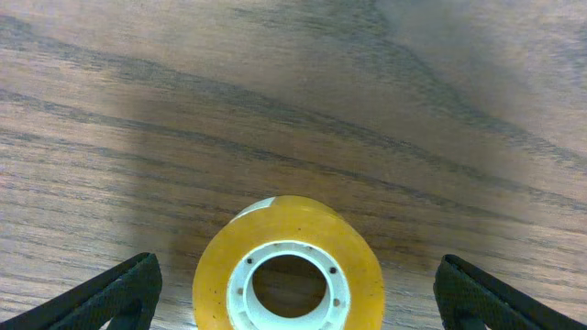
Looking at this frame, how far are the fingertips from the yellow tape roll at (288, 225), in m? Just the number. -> 0.021
